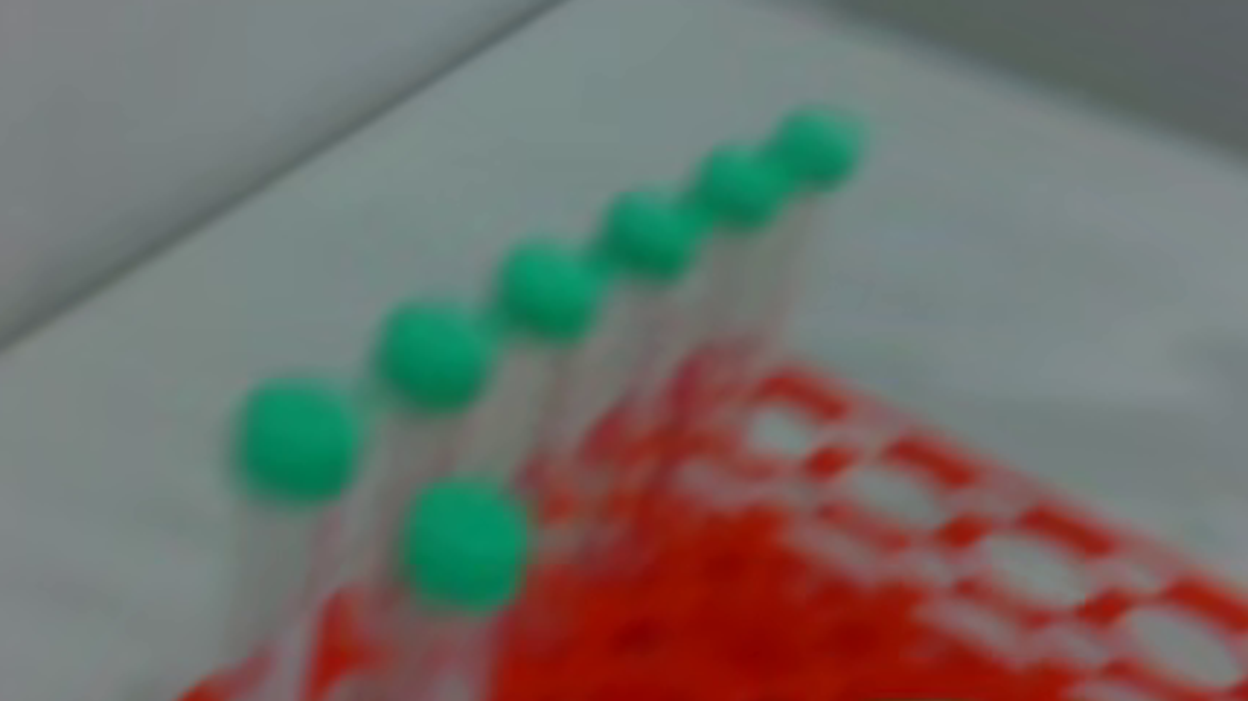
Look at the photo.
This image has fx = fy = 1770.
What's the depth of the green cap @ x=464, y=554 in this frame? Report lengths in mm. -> 263
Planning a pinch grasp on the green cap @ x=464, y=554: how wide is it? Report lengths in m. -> 0.019
